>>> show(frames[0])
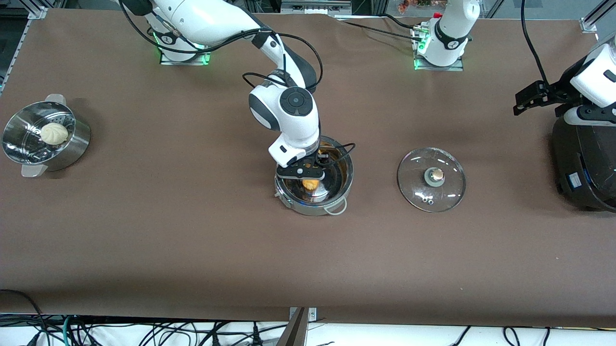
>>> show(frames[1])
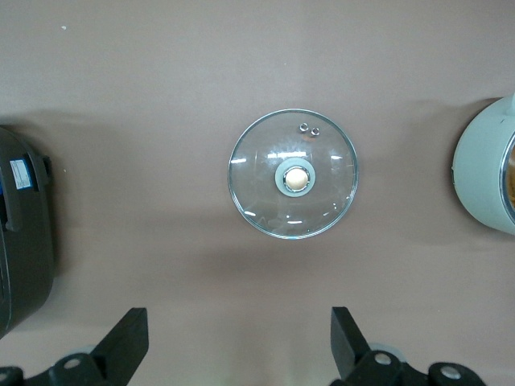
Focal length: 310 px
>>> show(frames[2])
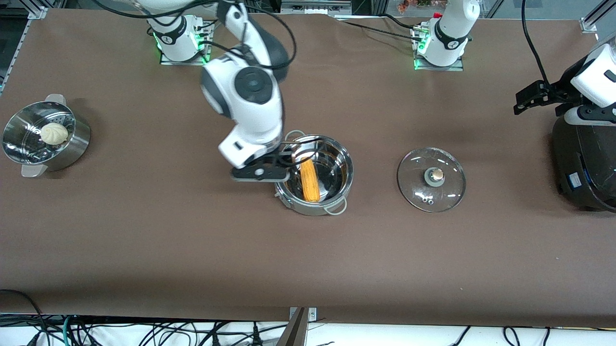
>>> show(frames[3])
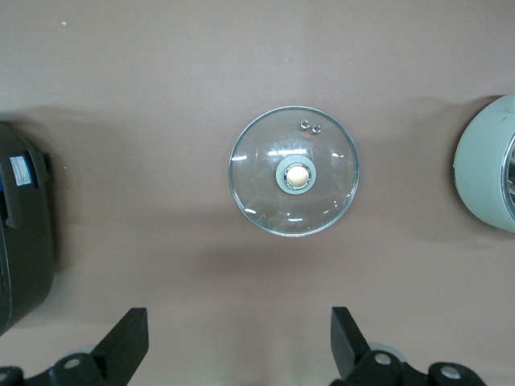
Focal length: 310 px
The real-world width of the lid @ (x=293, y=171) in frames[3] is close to 23.7 cm.
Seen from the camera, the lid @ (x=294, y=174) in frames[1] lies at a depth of 53.5 cm.
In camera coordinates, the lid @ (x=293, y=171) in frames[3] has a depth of 53.6 cm.
